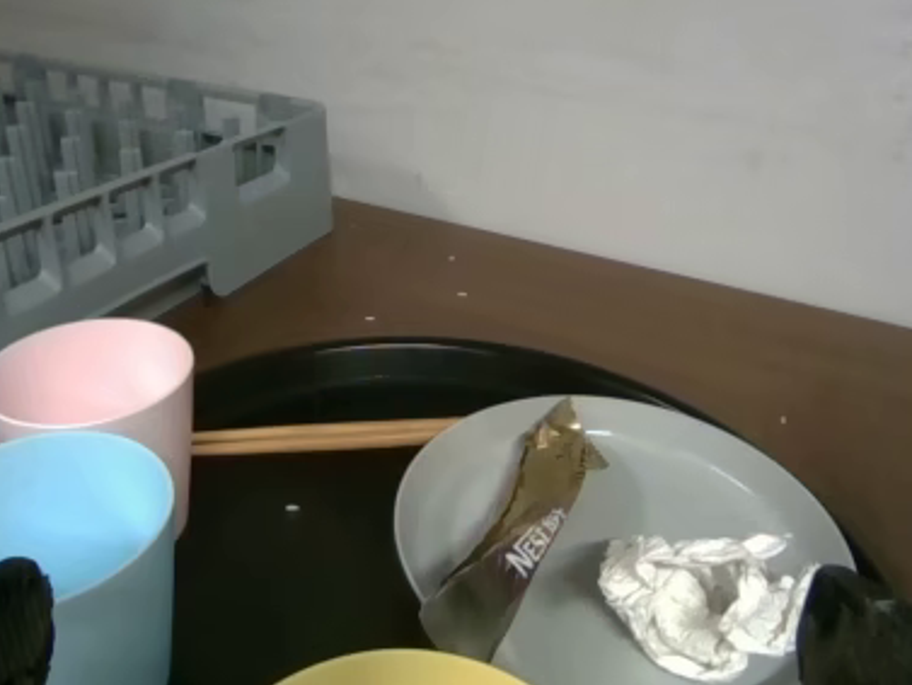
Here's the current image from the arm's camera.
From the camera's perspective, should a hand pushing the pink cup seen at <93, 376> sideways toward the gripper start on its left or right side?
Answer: left
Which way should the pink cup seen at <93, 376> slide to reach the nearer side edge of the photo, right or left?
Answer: left
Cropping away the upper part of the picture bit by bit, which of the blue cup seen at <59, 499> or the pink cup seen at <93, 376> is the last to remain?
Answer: the blue cup
